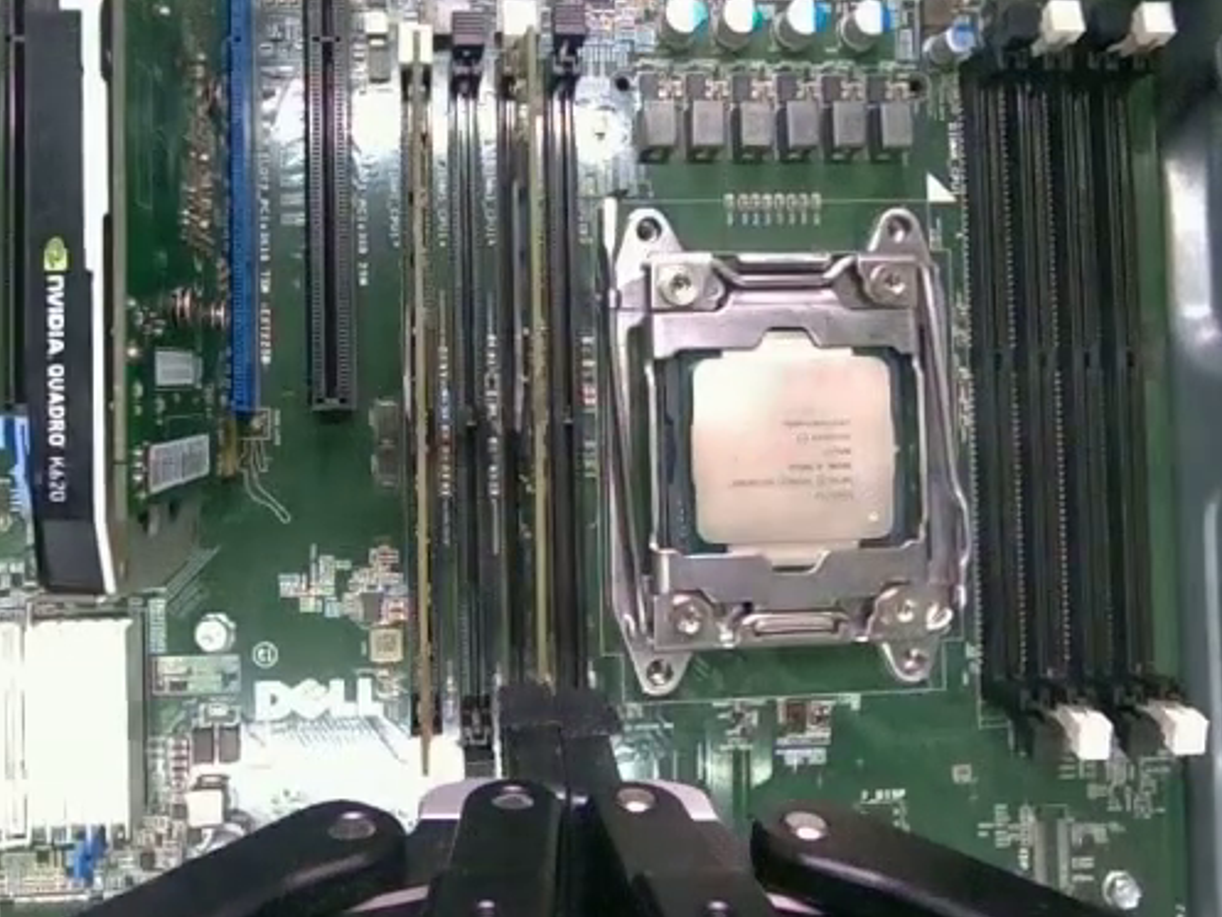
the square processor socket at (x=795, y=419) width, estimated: 4.4 cm
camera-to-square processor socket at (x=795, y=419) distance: 20.4 cm
